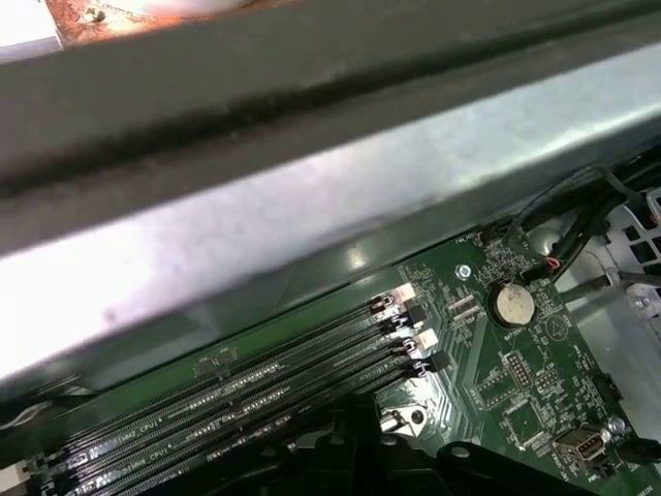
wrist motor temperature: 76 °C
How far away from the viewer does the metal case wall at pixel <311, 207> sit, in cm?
2.8 cm.

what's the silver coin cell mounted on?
The coin cell is mounted on the green circuit board.

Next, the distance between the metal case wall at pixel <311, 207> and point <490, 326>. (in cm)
18.7 cm.

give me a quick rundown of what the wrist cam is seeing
The view looks down into an open computer chassis, with a wide metal rail or edge running diagonally across the upper part of the frame. Below it is a green motherboard with a row of long dark memory slots, a round battery and some small connectors. Dark cables run along the right side, and a black shape covers part of the bottom edge.

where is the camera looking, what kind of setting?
Inside an open computer case

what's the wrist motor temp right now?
The wrist motor is at 76 °C.

